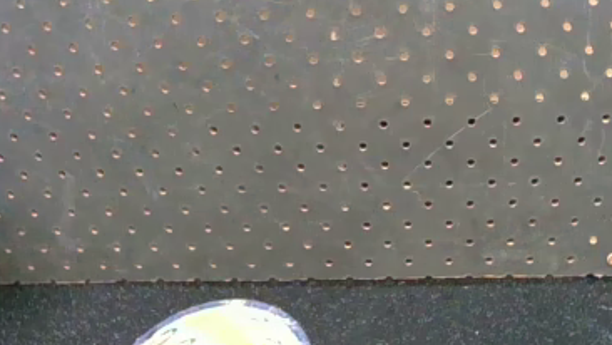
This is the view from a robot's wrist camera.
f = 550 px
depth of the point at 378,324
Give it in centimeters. Around 32.1 cm.
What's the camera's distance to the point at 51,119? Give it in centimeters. Around 36.0 cm.
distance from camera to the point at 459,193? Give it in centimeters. Around 32.7 cm.
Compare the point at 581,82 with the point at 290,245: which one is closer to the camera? The point at 581,82.
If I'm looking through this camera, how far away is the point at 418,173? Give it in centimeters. Around 32.8 cm.
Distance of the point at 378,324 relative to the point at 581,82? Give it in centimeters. Around 18.1 cm.
